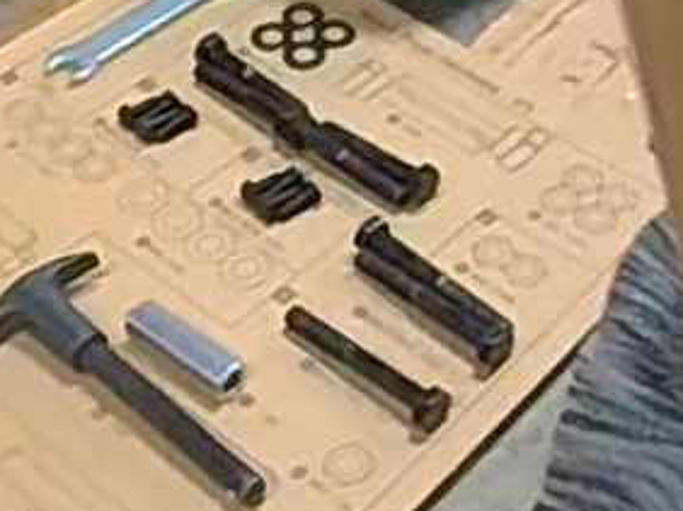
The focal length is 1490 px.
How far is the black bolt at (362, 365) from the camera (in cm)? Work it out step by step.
Edge pixels: (283, 320), (447, 418)
True size ≈ 7.1 cm
Apparent size = √((447 − 283)² + (418 − 320)²) = 191 px
Depth = focal length × true size / apparent size = 1490 × 7.1 / 191 = 55.4 cm
